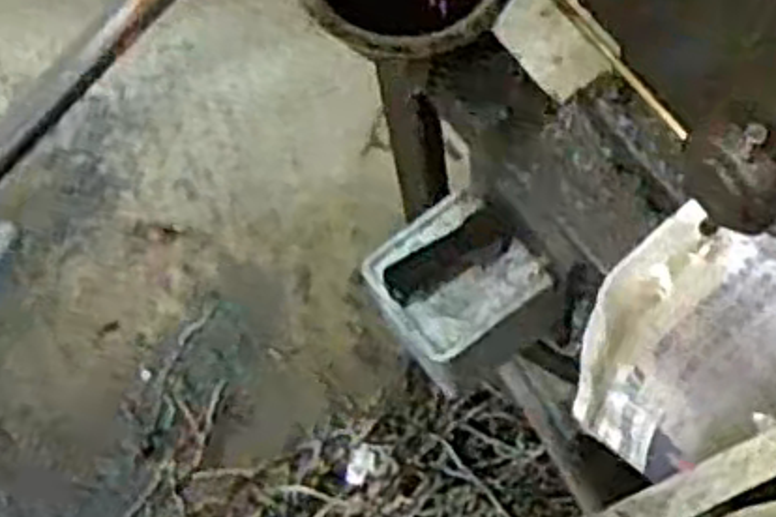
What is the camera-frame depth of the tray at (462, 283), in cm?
71.9
